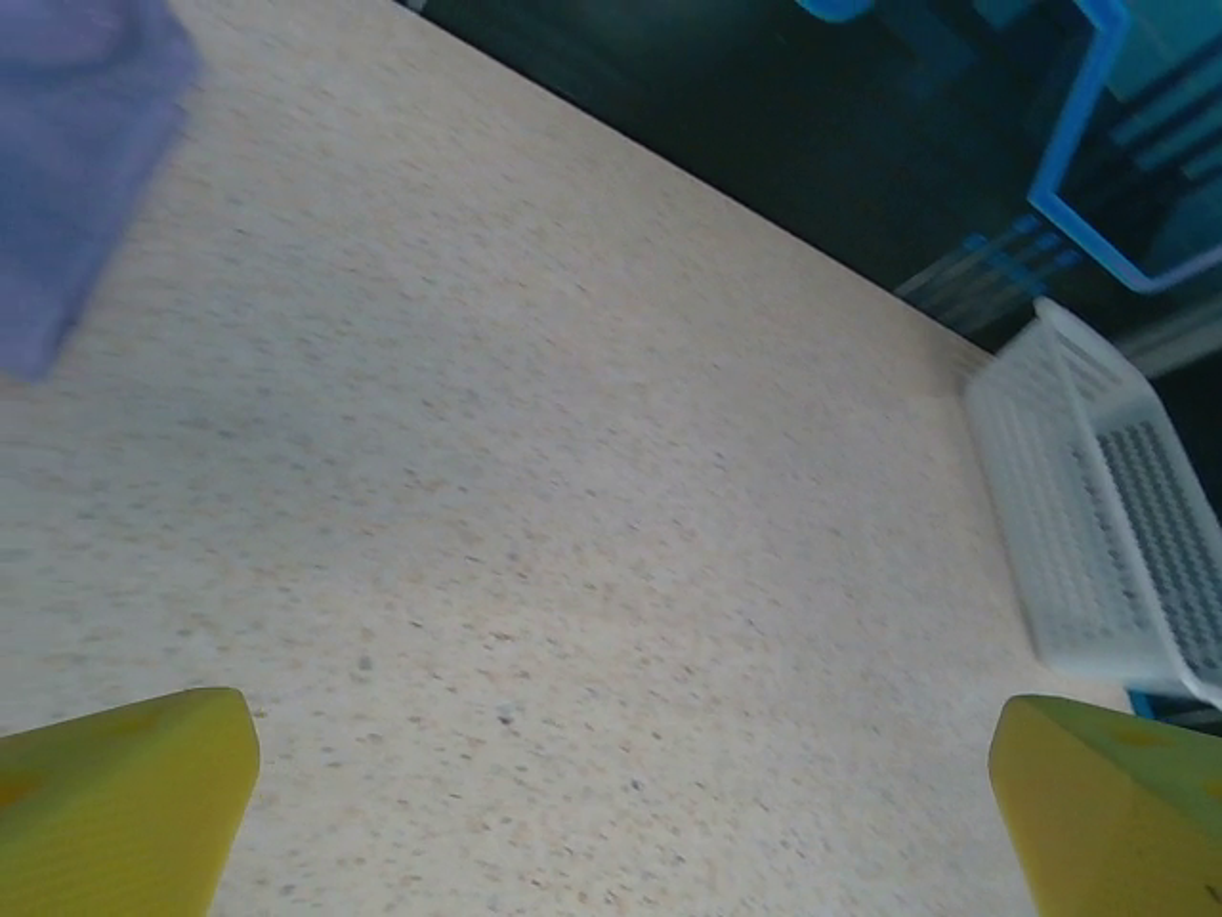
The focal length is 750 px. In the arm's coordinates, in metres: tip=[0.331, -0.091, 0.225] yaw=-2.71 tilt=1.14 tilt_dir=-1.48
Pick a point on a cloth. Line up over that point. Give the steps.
Cloth: at (96, 71)
Where the gripper would land: (232, 836)
Error right in the image ≈ -0.128 m
Error up in the image ≈ 0.259 m
Image right, in the arm's axes = (cos(yaw), sin(yaw)) = (cos(-2.71), sin(-2.71)) = (-0.908, -0.418)
Image up, in the arm's axes = (-sin(yaw), cos(yaw)) = (0.418, -0.908)
Move = error right × image right + error up × image up = -0.128 × (-0.908, -0.418) + 0.259 × (0.418, -0.908) = (0.224, -0.182) m
Target = tip + move = (0.331, -0.091) + (0.224, -0.182) = (0.555, -0.273) m
Length of the move = √(0.224² + (-0.182)²) = 0.289 m
Lined up already (within 0.02 m)? 0.289 ≥ 0.02, so no
